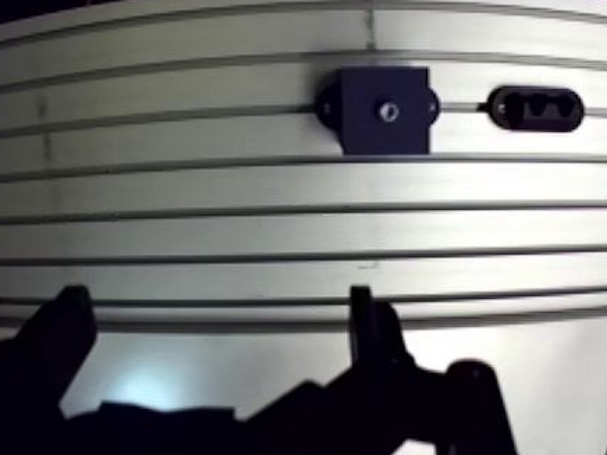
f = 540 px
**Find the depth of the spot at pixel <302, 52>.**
Approximately 49.2 centimeters.

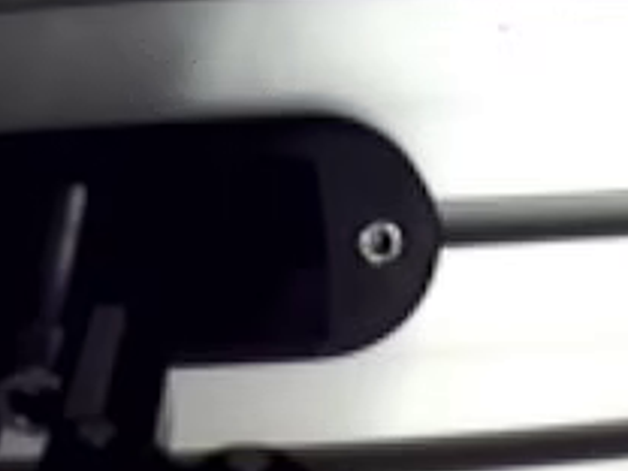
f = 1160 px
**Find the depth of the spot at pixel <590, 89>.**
Approximately 21.5 centimeters.

